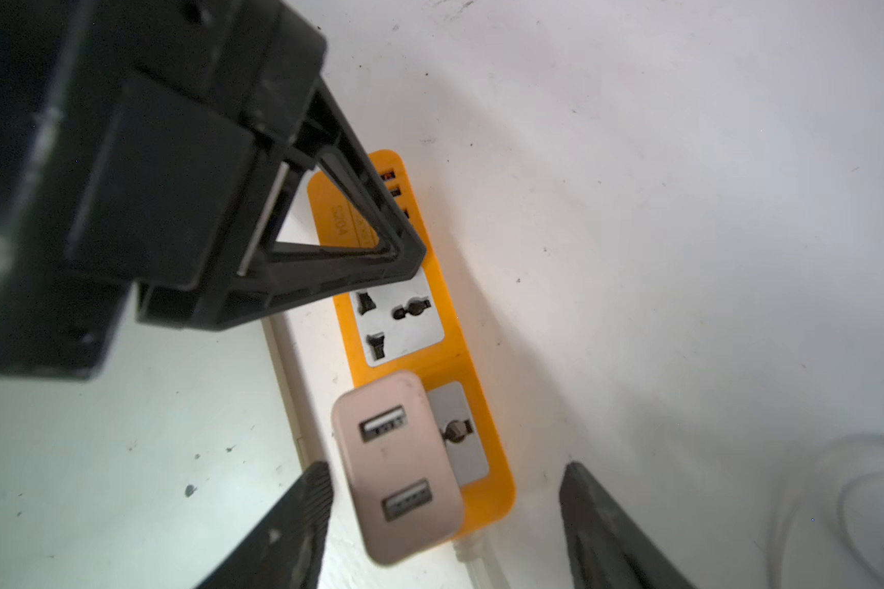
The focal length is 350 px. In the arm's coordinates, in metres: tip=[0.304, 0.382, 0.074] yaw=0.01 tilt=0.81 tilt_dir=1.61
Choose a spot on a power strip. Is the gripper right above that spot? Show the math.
Power strip: at (401, 329)
Going straight down, the gripper lands at: (438, 484)
Error right in the image ≈ -0.017 m
Error up in the image ≈ 0.048 m
Image right, in the arm's axes = (cos(yaw), sin(yaw)) = (cos(0.01), sin(0.01)) = (1.000, 0.010)
Image up, in the arm's axes = (-sin(yaw), cos(yaw)) = (-0.010, 1.000)
Move = error right × image right + error up × image up = -0.017 × (1.000, 0.010) + 0.048 × (-0.010, 1.000) = (-0.017, 0.048) m
Target = tip + move = (0.304, 0.382) + (-0.017, 0.048) = (0.287, 0.430) m
Length of the move = √((-0.017)² + 0.048²) = 0.051 m
Lined up (within 0.02 m)? 0.051 ≥ 0.02, so no
